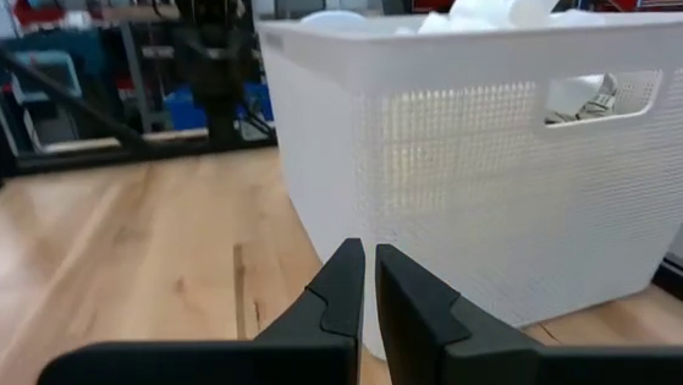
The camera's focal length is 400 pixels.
which one is more distant the surface at (49, 296) or the surface at (519, 44)
=> the surface at (49, 296)
Judging from the image, how far is the surface at (519, 44) from the surface at (62, 254)? Answer in inches.
=> 18.7 inches
depth from camera for the surface at (466, 199)
Answer in inches.
=> 8.9 inches
